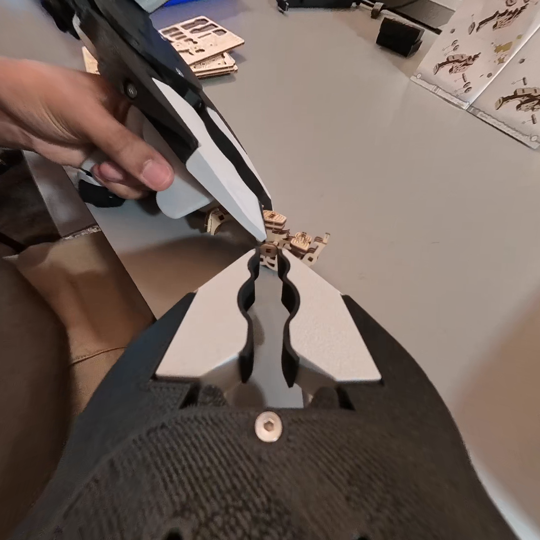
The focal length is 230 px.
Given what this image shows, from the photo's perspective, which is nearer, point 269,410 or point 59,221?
point 269,410

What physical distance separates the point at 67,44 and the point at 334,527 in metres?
0.516

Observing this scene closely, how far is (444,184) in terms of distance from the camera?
22.9 centimetres

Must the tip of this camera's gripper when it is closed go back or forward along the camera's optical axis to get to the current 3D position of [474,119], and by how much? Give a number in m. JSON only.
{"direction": "forward", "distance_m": 0.126}

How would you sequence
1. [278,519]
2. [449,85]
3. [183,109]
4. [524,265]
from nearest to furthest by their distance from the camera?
1. [278,519]
2. [183,109]
3. [524,265]
4. [449,85]

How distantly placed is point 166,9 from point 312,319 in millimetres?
541

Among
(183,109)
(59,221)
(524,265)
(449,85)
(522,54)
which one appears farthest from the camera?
(59,221)

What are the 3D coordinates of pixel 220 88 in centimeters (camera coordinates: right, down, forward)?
(-6.1, -22.2, 27.8)

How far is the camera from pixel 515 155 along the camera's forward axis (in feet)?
0.833

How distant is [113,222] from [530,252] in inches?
14.14

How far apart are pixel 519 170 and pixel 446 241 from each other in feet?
0.480

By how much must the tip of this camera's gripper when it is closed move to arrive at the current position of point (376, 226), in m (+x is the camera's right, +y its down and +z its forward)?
(0.095, -0.024, 0.050)

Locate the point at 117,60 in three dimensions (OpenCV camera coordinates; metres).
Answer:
(-0.071, -0.097, 0.105)

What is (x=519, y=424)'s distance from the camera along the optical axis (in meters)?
0.142

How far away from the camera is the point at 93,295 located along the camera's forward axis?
0.765ft

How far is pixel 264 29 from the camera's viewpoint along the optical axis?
0.350 metres

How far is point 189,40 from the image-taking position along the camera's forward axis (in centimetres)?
29.3

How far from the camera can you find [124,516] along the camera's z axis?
0.126 feet

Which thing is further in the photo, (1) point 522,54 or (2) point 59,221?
(2) point 59,221

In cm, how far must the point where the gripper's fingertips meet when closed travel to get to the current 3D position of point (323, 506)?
12.6

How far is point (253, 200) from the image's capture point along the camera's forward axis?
0.470 ft

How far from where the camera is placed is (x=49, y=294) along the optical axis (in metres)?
0.226

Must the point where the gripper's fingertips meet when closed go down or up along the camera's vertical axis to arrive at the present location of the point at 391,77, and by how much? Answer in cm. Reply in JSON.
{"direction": "up", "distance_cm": 24.9}

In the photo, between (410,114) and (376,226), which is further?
(410,114)

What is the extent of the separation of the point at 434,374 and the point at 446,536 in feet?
0.473

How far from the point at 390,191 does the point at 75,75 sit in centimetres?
25.0

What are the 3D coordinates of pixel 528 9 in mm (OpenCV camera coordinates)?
(267, -269, 234)
